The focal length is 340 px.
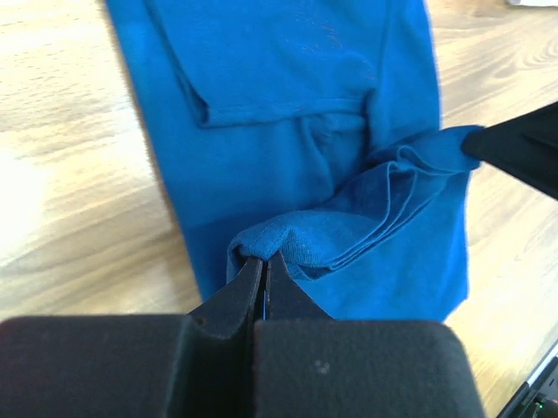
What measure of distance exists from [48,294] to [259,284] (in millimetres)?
112

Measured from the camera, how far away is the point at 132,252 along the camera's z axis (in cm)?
17.2

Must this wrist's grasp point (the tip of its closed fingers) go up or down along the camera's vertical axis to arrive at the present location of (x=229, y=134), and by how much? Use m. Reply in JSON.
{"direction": "up", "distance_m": 0.061}

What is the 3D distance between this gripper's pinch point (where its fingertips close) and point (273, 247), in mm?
12

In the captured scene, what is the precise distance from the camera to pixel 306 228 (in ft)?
0.524

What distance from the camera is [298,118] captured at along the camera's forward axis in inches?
7.86

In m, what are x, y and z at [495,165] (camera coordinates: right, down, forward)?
(0.137, -0.031, 0.217)

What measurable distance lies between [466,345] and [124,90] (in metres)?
0.393

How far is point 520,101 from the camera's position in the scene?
0.363 metres

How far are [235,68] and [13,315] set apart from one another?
158mm

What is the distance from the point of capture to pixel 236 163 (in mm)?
187

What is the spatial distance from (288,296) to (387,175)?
0.129m

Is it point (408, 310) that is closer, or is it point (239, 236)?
point (239, 236)

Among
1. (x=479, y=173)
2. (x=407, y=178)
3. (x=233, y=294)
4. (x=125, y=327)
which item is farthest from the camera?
(x=479, y=173)

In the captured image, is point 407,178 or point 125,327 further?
point 407,178

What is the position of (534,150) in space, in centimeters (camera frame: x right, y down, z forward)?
(15.0, -3.7, 19.9)

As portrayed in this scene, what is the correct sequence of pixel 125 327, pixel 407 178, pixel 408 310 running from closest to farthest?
1. pixel 125 327
2. pixel 407 178
3. pixel 408 310

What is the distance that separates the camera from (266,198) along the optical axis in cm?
19.7

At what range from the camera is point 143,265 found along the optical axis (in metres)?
0.175

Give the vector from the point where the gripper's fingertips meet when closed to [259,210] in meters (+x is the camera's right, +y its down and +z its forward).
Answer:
(-0.006, -0.020, 0.046)

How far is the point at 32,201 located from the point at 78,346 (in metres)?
0.146

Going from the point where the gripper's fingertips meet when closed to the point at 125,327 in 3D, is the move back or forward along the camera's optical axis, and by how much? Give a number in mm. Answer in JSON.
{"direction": "back", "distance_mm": 116}

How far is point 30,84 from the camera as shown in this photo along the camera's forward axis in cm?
14.2

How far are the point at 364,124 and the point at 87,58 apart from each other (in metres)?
0.158

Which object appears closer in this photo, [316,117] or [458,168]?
[316,117]

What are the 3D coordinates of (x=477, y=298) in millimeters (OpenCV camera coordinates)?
(209, 91, 361)

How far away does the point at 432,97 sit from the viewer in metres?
0.255
